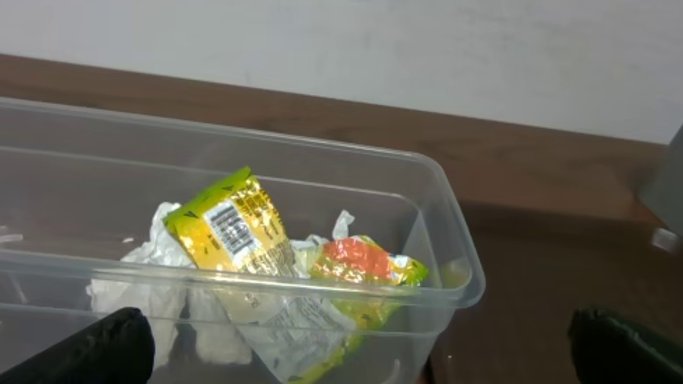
**I'd like the distance from the camera to pixel (357, 63).**
I'd say 0.587 metres.

**I'd like the distance from the camera to pixel (494, 2).**
I'd say 0.547 metres.

**I'd like the distance from the camera to pixel (304, 316).**
I'd say 0.216 metres.

**I'd like the distance from the camera to pixel (206, 0).**
I'd say 0.538 metres.

**I'd like the distance from the camera to pixel (344, 241).**
I'd say 0.288 metres.

**I'd like the distance from the camera to pixel (230, 348).**
I'd say 0.233 metres.

